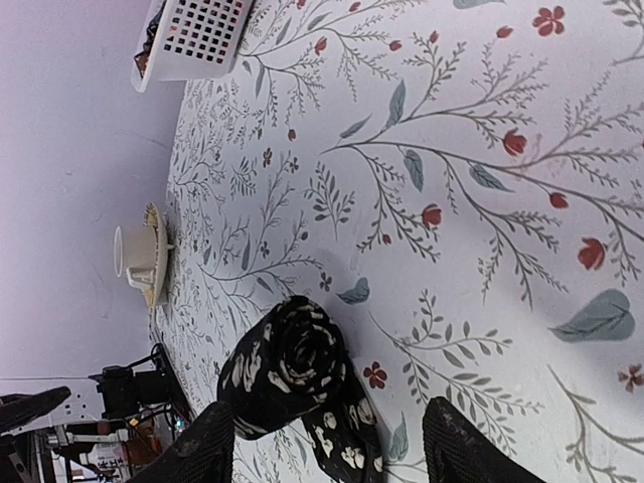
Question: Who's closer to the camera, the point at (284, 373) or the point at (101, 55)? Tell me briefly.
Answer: Closer: the point at (284, 373)

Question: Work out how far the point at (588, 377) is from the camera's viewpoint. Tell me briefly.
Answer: I'd estimate 0.095 metres.

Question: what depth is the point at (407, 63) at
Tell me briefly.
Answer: 0.171 metres.

